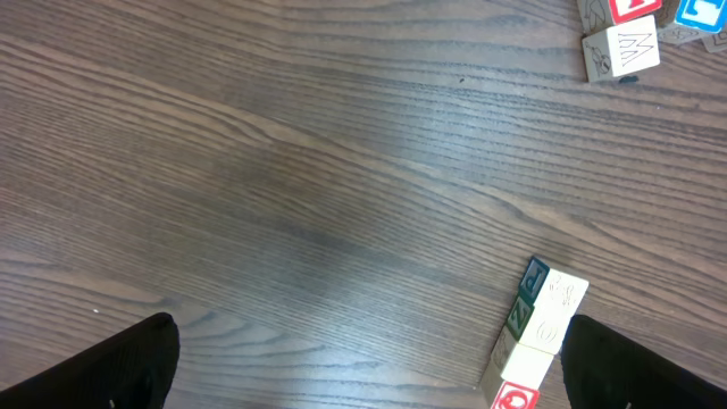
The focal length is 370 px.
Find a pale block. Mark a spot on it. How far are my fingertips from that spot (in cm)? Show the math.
Where the fingertips would meet: at (360, 335), depth ≈ 9.5 cm
Pale block: at (619, 49), depth ≈ 22.8 cm
Ahead = object depth - fingertip depth = 22.8 - 9.5 = 13.3 cm
Right of the fingertips ≈ 16.0 cm
Down from the fingertips ≈ -13.1 cm
Straight-line distance = √(ahead² + right² + down²) = √(13.3² + 16.0² + (-13.1)²) = 24.6 cm
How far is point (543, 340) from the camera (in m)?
0.265
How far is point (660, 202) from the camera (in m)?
0.275
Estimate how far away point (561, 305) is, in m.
0.260
